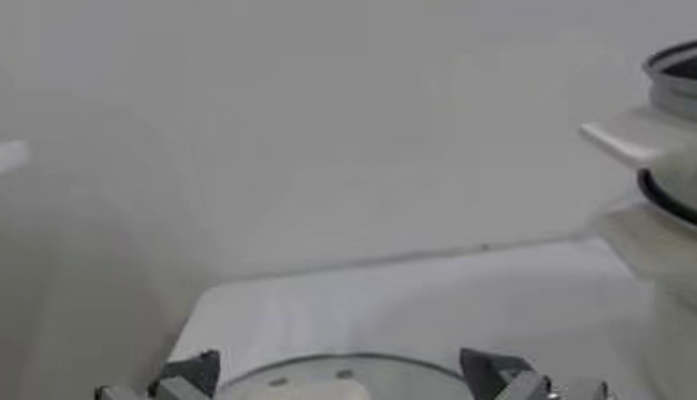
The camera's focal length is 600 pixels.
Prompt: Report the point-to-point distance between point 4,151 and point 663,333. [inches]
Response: About 21.2 inches

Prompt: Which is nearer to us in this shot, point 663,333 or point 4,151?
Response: Point 663,333

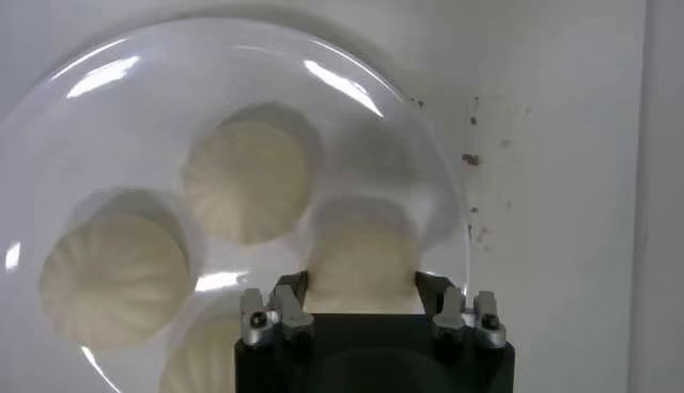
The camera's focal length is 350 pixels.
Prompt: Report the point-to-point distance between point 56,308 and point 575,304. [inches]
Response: About 14.6 inches

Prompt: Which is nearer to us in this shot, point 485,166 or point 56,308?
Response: Point 56,308

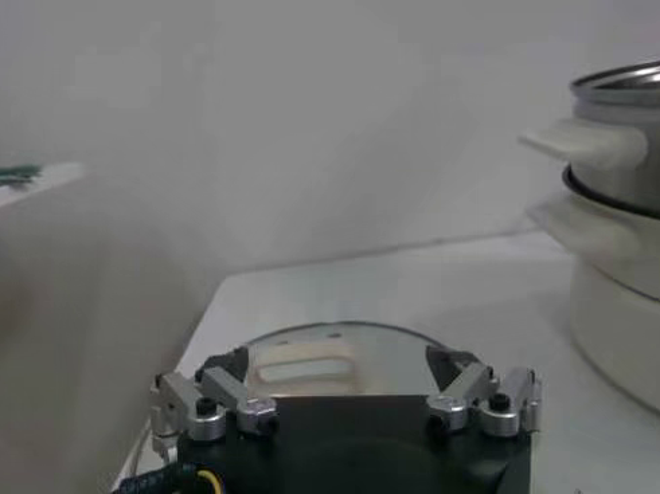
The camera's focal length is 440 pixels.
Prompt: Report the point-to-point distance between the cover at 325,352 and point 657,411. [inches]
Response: About 9.3 inches

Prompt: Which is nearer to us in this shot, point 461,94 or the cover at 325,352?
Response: The cover at 325,352

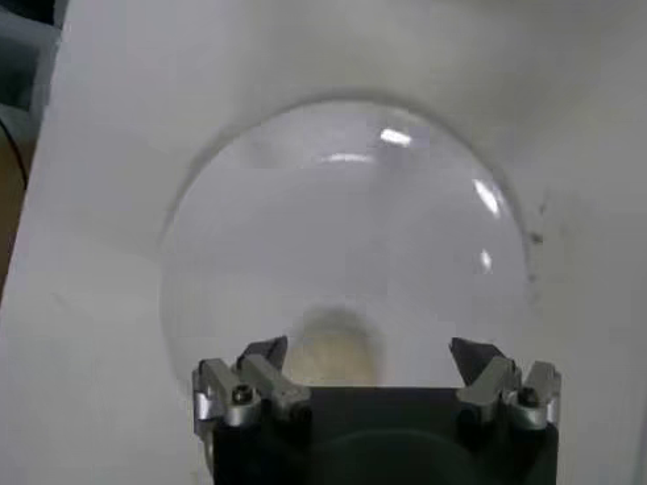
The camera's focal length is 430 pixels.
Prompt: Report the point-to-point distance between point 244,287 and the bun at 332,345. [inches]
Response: About 3.6 inches

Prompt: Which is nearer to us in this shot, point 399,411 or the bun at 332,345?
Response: Point 399,411

